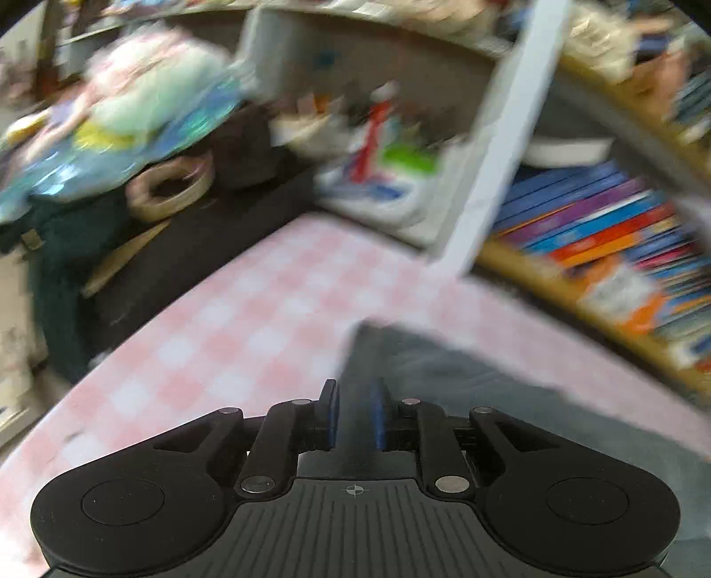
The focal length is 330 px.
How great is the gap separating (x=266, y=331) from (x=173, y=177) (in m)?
0.20

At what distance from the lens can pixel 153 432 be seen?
0.15 metres

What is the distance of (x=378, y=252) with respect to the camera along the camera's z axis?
37.6 centimetres

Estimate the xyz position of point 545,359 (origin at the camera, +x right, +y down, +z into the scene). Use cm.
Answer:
(21.3, 6.0, 33.0)

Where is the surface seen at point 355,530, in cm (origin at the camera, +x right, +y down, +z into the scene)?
(0.0, 3.8, 4.8)

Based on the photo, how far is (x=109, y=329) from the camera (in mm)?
192

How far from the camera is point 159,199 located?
264 millimetres

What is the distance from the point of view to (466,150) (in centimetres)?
33.3

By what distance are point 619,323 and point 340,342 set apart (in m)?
0.47

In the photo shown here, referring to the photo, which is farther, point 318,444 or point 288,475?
point 318,444

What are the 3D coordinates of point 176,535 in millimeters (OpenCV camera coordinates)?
(-31, 39, 40)

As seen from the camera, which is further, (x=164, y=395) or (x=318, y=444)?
(x=164, y=395)

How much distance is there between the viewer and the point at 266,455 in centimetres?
7.0

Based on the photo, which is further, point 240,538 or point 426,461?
point 426,461

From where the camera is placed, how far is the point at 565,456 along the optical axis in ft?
0.20

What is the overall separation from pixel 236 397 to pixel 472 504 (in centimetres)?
17.1

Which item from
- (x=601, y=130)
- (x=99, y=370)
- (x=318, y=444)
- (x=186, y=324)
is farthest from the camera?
(x=601, y=130)

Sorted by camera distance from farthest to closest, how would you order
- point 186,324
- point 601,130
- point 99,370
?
point 601,130 > point 186,324 > point 99,370

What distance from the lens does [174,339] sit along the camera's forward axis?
206mm

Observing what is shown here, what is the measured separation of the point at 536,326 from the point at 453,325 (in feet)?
0.46

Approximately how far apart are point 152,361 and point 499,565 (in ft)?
0.71

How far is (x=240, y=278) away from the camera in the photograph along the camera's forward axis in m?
0.27

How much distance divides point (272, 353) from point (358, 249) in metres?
0.18
